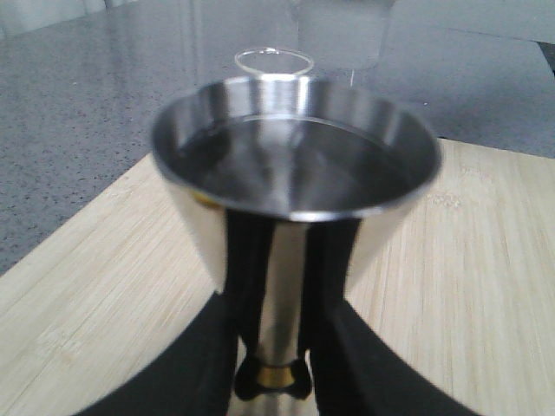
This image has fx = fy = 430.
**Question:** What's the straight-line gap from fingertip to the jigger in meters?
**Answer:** 0.043

